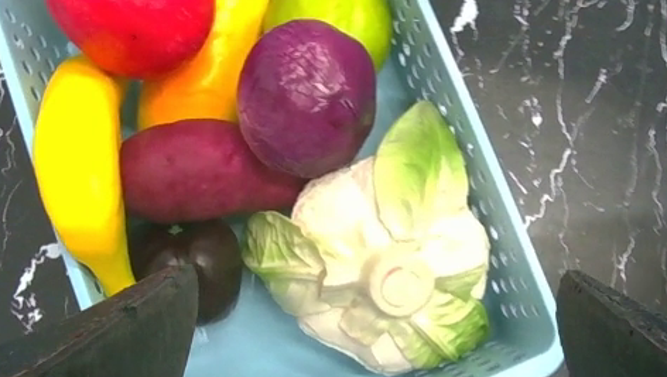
Prompt: Ranking pixel (240,318) and pixel (459,175) by distance from the camera, which comes out farther?
(A) pixel (240,318)
(B) pixel (459,175)
Response: A

Prompt: Ranking pixel (190,150) and pixel (20,366) by distance from the camera, which comes out farther?
(A) pixel (190,150)
(B) pixel (20,366)
Response: A

Prompt: Ranking pixel (495,292) and pixel (365,281) by distance from the camera, which comes out farther?
(A) pixel (495,292)
(B) pixel (365,281)
Response: A

Prompt: I'm checking: pixel (537,165) further than 25 inches from the camera?
(A) Yes
(B) No
Response: B

Prompt: What is the Euclidean distance between pixel (537,165) and pixel (365,281)?
(A) 23.1 inches
(B) 6.4 inches
(C) 12.2 inches
Response: B

